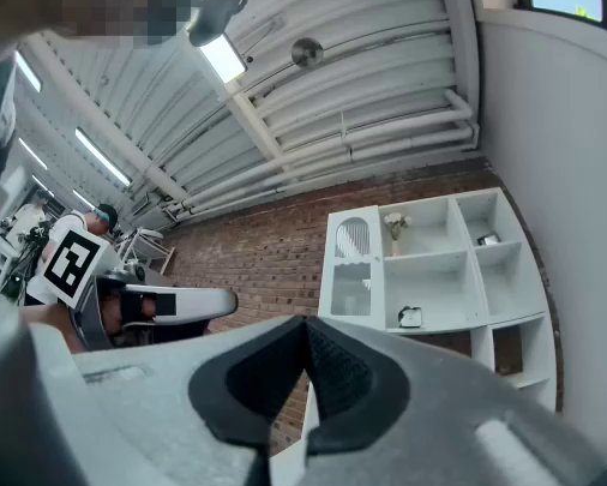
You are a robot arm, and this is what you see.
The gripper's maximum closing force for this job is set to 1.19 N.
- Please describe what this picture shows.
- The picture shows a wide-angle view past a gripper toward a white shelving unit against a brick wall, beneath a white ceiling with pipes and lights, with a person in a cap at the left.
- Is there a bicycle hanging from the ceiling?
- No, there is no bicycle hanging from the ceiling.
- Estimate how far from the lens the brick wall at 264,247 is. [centimetres]
- 177 centimeters
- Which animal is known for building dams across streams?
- The beaver
- is the point at 276,258 more distant from the lens than the point at 192,311
Answer yes or no.
- Yes
- Depth estimate for the point at 314,258, please. [centimetres]
- 144 centimeters
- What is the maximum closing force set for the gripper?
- 1.19 N
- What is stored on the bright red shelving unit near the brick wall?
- The shelving unit is white, not red, and it holds a few small items, including a vase of flowers.
- As seen in the photo, which lies farther from the camera: the white shelf at 445,257 or the point at 246,151?
- The point at 246,151
